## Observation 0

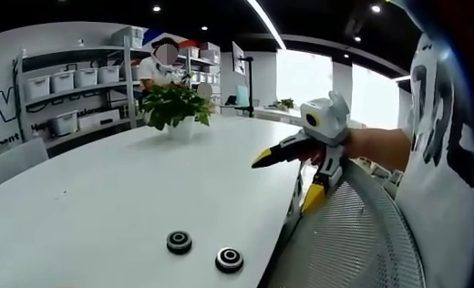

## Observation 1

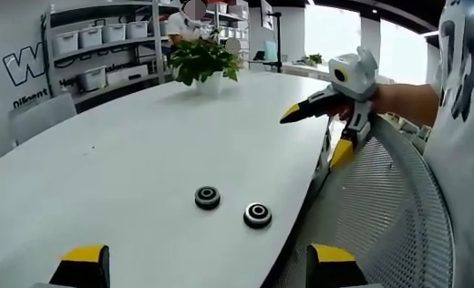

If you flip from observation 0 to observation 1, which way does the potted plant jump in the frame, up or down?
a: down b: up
b
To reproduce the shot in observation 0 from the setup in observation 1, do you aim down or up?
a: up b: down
a
